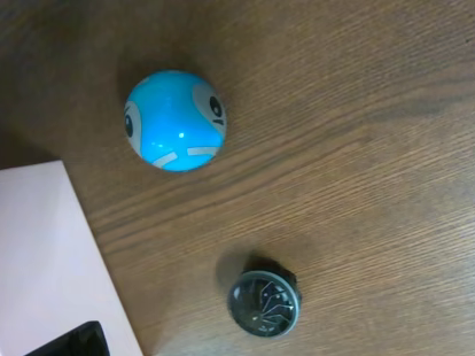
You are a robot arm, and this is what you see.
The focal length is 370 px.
Question: Scanning the photo from top to bottom, do you reach the blue ball before the black disc?
Answer: Yes

Question: If the blue ball were removed, would the number of items to the right of the gripper, from the camera's view, go down?
Answer: No

Question: With the camera's leftward direction counted as positive, is the sideways correction the gripper needs to line up with the blue ball negative or positive?
Answer: Positive

Question: Suppose the image is a map with north at the top. Is the blue ball north of the black disc?
Answer: Yes

